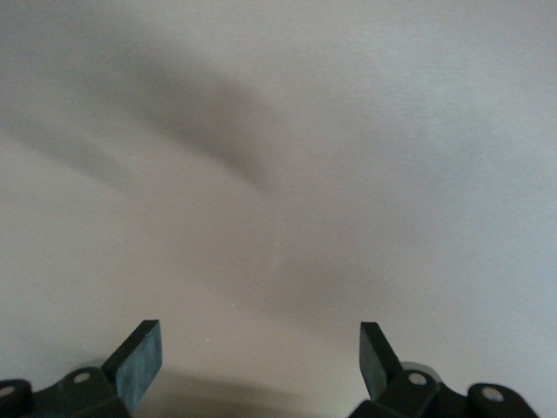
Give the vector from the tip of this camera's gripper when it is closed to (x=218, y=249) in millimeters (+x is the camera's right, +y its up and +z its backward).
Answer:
(-39, 33, -101)

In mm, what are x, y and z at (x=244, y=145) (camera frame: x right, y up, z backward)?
(-23, 43, -219)

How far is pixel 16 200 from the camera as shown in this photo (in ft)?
0.774

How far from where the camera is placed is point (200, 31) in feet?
0.597

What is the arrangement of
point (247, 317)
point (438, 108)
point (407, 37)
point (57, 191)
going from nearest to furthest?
point (407, 37) < point (438, 108) < point (57, 191) < point (247, 317)

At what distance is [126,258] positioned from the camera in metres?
0.268

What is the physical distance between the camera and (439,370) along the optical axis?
14.46 inches

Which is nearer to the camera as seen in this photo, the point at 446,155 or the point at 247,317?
the point at 446,155

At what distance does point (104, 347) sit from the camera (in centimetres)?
32.8

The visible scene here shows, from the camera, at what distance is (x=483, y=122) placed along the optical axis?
214 millimetres

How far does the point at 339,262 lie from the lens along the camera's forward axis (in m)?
0.276

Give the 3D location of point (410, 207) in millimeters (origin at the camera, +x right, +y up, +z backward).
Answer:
(95, 4, -248)

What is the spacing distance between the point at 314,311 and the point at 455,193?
15.5 cm

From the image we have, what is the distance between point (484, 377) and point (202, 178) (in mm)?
381

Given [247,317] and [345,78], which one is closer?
[345,78]

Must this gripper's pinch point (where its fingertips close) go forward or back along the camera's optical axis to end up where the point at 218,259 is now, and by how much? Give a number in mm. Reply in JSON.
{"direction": "forward", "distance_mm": 107}

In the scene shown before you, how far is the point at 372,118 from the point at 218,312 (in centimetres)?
21.0

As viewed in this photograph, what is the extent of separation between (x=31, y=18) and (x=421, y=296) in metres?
0.336

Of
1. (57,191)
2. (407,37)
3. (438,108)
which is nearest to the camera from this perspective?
(407,37)

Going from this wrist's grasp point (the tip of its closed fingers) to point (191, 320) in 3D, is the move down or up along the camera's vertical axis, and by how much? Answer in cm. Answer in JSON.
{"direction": "down", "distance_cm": 3.7}

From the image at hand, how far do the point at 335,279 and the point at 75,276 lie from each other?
0.217m

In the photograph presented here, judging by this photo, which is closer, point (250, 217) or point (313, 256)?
point (250, 217)

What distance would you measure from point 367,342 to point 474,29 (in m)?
0.177

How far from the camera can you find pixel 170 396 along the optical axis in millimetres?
382

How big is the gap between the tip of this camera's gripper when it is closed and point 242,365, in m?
0.213

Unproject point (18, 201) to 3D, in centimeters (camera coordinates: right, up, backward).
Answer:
(-18.6, 0.8, -23.7)

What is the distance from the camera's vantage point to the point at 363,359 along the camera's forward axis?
0.142 m
